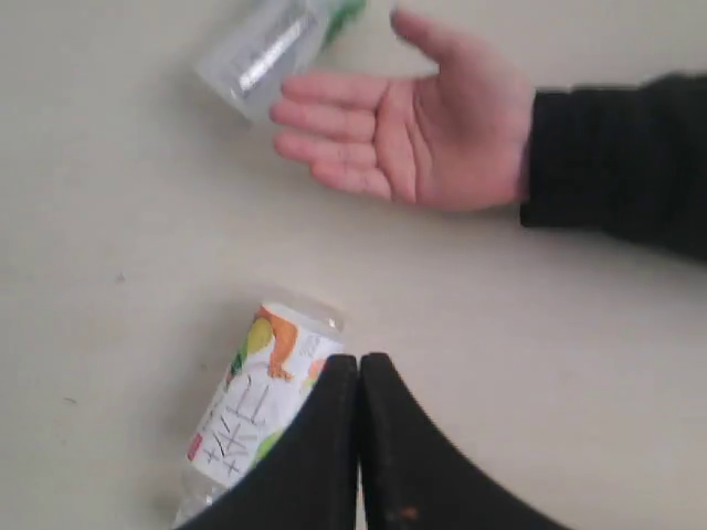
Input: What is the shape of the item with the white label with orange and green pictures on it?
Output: It is roughly cylindrical.
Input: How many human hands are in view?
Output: One hand
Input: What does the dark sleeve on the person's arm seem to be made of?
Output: Dark fabric
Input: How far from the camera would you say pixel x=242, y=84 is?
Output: Along the camera's viewing axis, pixel x=242, y=84 is 38.4 cm out.
